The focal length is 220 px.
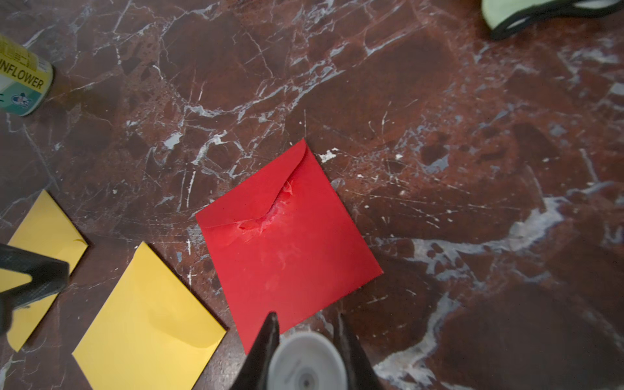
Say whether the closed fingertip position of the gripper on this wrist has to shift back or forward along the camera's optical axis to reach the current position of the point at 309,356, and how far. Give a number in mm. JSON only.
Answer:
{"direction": "back", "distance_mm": 25}

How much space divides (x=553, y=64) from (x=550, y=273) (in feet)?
0.418

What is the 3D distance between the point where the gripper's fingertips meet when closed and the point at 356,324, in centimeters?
6.3

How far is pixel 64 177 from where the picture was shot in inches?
9.80

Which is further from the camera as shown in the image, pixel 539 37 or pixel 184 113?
pixel 184 113

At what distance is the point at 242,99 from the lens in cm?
20.7

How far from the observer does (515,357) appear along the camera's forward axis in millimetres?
120

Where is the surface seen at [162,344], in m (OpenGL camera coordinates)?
(-0.111, -0.108, -0.171)

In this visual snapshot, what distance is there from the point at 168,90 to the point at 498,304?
1.066ft

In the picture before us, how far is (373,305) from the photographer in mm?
142

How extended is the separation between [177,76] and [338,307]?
264mm

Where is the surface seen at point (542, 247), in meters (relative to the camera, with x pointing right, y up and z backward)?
(0.138, -0.027, -0.127)

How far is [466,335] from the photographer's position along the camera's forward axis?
127 millimetres

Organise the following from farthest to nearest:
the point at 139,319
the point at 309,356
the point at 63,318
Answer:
the point at 63,318 > the point at 139,319 > the point at 309,356

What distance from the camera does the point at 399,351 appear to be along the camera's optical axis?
13.3 cm

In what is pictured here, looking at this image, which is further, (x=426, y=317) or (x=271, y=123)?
(x=271, y=123)

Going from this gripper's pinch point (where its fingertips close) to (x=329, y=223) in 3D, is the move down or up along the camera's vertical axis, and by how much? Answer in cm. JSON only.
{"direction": "up", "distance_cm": 3.2}

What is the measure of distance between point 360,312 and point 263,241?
0.267 feet

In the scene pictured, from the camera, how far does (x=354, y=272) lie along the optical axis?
0.485 feet

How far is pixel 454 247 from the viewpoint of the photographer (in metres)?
0.138

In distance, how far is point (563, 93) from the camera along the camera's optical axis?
0.141 meters

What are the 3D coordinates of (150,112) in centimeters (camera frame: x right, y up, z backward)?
(-16.6, 8.5, -23.6)

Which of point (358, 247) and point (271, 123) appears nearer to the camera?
point (358, 247)

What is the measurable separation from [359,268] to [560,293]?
0.107 m

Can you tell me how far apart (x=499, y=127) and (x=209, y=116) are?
234 mm

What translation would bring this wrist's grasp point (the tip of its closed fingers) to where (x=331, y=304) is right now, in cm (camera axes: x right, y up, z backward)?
(1.7, -1.7, -5.3)

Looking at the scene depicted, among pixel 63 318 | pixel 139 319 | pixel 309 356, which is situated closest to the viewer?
pixel 309 356
